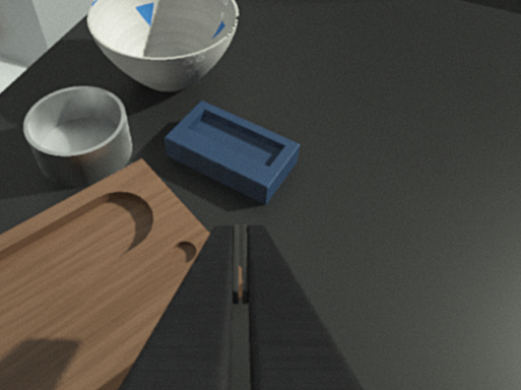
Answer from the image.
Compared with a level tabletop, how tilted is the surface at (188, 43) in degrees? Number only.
51

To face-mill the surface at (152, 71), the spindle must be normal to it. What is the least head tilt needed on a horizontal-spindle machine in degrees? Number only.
22

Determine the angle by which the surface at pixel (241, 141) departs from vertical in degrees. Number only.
90

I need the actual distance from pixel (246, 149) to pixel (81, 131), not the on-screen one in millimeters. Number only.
95

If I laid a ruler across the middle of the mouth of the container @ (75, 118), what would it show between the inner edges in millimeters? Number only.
47

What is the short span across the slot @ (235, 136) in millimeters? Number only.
18

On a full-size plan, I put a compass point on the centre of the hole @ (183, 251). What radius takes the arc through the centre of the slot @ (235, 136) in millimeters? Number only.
75

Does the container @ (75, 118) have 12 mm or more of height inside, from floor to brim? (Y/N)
Y

